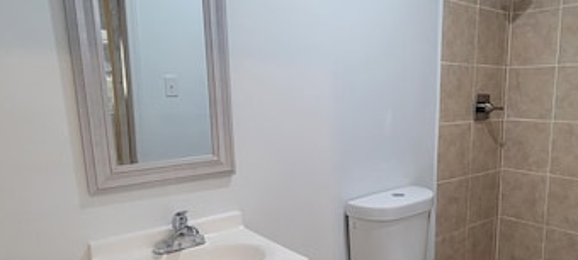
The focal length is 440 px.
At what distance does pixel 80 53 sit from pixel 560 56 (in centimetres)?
205

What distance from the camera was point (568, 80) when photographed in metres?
2.03

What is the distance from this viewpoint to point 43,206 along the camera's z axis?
4.19ft

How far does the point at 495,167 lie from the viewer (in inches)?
90.8

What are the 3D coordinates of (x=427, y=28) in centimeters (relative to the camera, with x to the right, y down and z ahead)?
(63, -46, 195)

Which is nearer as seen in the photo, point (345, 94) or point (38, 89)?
point (38, 89)

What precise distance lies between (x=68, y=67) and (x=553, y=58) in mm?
2073

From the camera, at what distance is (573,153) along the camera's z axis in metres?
2.03

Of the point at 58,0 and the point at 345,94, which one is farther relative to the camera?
the point at 345,94

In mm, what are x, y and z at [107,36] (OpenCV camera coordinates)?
(-478, -249, 1321)

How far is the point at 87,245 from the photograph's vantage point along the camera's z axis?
1329 mm

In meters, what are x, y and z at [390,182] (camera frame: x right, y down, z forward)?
(0.46, 0.24, 1.91)

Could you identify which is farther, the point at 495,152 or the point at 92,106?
the point at 495,152

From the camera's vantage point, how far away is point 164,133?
4.66ft

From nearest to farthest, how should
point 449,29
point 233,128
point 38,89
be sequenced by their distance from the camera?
1. point 38,89
2. point 233,128
3. point 449,29

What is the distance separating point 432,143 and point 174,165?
119 cm

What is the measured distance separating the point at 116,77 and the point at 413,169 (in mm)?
1274

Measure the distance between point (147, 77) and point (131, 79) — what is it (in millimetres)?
44

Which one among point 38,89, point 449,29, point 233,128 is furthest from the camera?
point 449,29

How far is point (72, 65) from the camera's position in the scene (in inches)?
50.4

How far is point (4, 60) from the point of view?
1.21 meters

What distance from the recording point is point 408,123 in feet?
6.36

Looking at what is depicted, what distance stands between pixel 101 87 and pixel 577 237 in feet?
7.25
